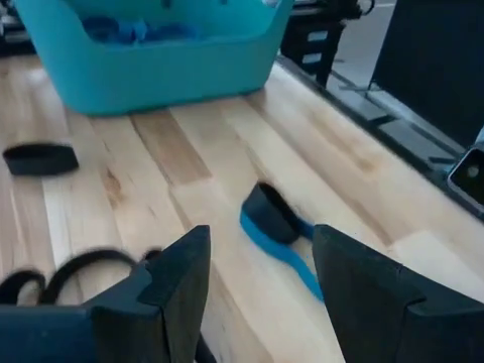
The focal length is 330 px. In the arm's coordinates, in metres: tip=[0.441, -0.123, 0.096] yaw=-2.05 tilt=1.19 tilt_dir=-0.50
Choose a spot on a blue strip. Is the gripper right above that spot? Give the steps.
Blue strip: at (277, 250)
Going straight down, the gripper lands at: (243, 361)
Error right in the image: about 0.024 m
Error up in the image: about 0.070 m
Image right, in the arm's axes = (cos(yaw), sin(yaw)) = (cos(-2.05), sin(-2.05)) = (-0.461, -0.887)
Image up, in the arm's axes = (-sin(yaw), cos(yaw)) = (0.887, -0.461)
Move = error right * image right + error up * image up = 0.024 * (-0.461, -0.887) + 0.070 * (0.887, -0.461) = (0.051, -0.054) m
Goal = tip + move = (0.441, -0.123) + (0.051, -0.054) = (0.492, -0.177) m
Length of the move = sqrt(0.051^2 + (-0.054)^2) = 0.074 m
Lined up (within 0.02 m)? 0.074 >= 0.02, so no
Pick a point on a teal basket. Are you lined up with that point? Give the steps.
Teal basket: at (114, 80)
Going straight down, the gripper lands at: (243, 361)
Error right in the image: about -0.122 m
Error up in the image: about 0.222 m
Image right, in the arm's axes = (cos(yaw), sin(yaw)) = (cos(-2.05), sin(-2.05)) = (-0.461, -0.887)
Image up, in the arm's axes = (-sin(yaw), cos(yaw)) = (0.887, -0.461)
Move = error right * image right + error up * image up = -0.122 * (-0.461, -0.887) + 0.222 * (0.887, -0.461) = (0.253, 0.006) m
Goal = tip + move = (0.441, -0.123) + (0.253, 0.006) = (0.694, -0.117) m
Length of the move = sqrt(0.253^2 + 0.006^2) = 0.253 m
Lined up (within 0.02 m)? 0.253 >= 0.02, so no
